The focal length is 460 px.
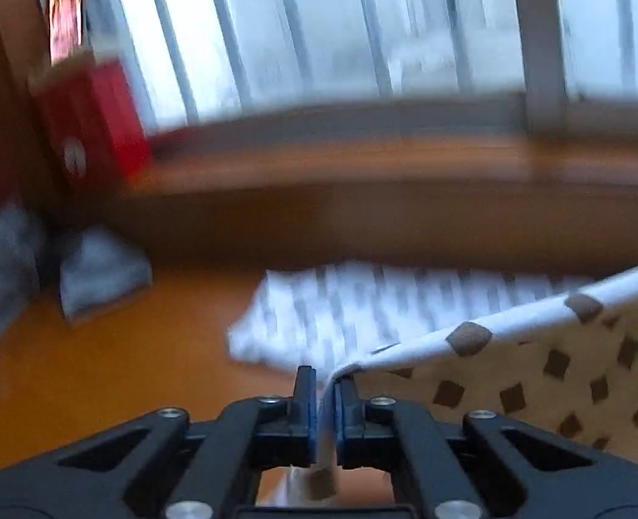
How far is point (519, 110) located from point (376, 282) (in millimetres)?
239

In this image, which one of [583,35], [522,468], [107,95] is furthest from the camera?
[107,95]

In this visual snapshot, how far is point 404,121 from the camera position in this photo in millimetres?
498

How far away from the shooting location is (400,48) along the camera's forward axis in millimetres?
505

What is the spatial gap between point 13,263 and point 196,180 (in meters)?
0.32

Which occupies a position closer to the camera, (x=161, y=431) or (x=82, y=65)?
(x=161, y=431)

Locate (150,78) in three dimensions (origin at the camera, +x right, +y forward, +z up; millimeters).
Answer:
(-268, 647, 290)

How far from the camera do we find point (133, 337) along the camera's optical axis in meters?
0.45

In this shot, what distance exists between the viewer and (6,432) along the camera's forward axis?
35.4 centimetres

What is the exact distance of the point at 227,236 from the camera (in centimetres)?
52.5

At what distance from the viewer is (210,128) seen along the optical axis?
597mm

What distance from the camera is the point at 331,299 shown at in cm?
44.1

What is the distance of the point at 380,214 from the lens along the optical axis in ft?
1.44

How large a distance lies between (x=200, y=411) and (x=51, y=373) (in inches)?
8.39

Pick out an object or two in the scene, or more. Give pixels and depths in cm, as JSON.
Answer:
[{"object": "red box", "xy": [93, 134], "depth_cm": 55.4}, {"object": "wooden table", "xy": [81, 379], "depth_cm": 41.0}]

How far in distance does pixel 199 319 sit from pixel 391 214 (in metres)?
0.22

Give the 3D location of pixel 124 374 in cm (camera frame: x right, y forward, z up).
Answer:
(-19.1, 40.5, -11.2)

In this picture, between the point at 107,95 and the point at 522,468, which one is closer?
the point at 522,468
